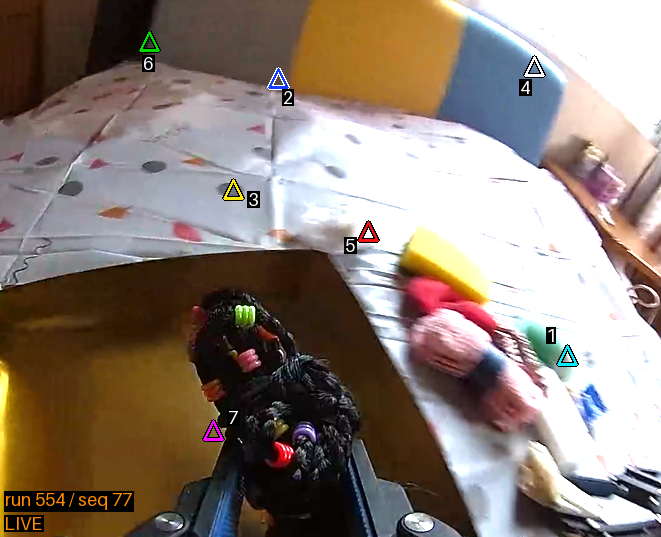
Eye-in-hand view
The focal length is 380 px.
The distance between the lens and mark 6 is 761 millimeters.
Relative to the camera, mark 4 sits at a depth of 866 millimeters.
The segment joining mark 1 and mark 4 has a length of 913 millimeters.
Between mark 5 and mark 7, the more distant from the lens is mark 5.
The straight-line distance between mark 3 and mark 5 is 155 millimeters.
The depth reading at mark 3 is 405 millimeters.
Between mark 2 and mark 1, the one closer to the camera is mark 1.
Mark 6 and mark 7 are 959 millimeters apart.
